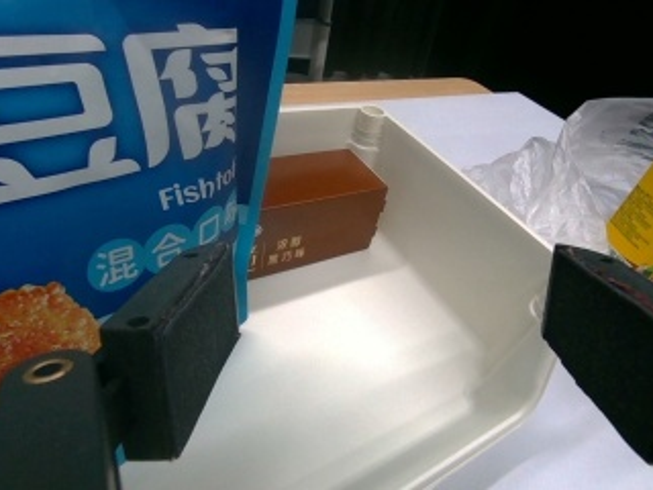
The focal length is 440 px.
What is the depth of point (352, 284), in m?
0.285
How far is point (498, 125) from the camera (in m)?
0.547
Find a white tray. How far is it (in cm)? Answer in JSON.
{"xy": [386, 372], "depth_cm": 24.1}
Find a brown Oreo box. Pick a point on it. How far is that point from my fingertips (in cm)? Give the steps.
Where the fingertips would meet: pixel (387, 275), depth ≈ 11.4 cm
Brown Oreo box: pixel (323, 199), depth ≈ 25.7 cm
Forward = object depth - fingertip depth = 25.7 - 11.4 = 14.3 cm
Right of the fingertips ≈ -2.5 cm
Down from the fingertips ≈ -3.4 cm
Distance = √(forward² + right² + down²) = √(14.3² + (-2.5)² + (-3.4)²) = 14.9 cm
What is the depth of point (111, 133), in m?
0.116
